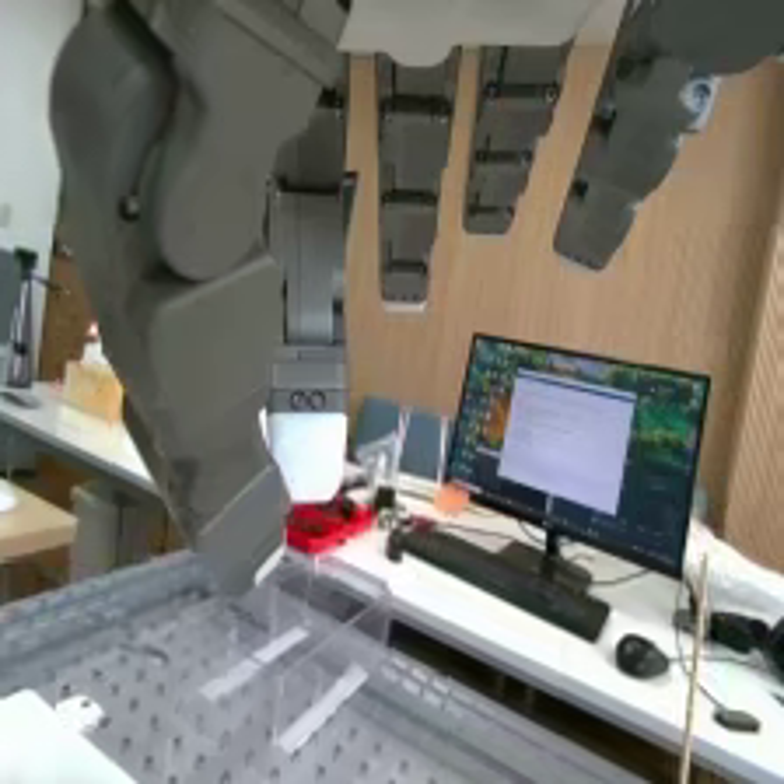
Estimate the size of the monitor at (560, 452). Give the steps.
Real size ≈ 52.2 cm
Edges: (457, 434), (695, 476)
Apparent size = √((695 − 457)² + (476 − 434)²) = 242 px
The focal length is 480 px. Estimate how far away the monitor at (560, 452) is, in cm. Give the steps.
Depth = focal length × real size ÷ apparent size = 480 × 52.2 ÷ 242 = 103.5 cm
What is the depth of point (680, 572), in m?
0.948
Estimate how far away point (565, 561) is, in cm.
112.9
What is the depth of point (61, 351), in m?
3.731
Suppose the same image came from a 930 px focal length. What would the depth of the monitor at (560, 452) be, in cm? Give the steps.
Depth = focal length × real size ÷ apparent size = 930 × 52.2 ÷ 242 = 200.6 cm
